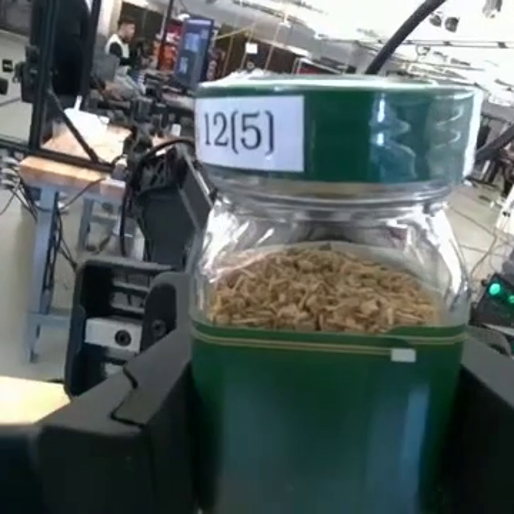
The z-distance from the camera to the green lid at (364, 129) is 0.056 m.
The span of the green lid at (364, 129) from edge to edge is 0.013 m.
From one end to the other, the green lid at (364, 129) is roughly 0.039 m.
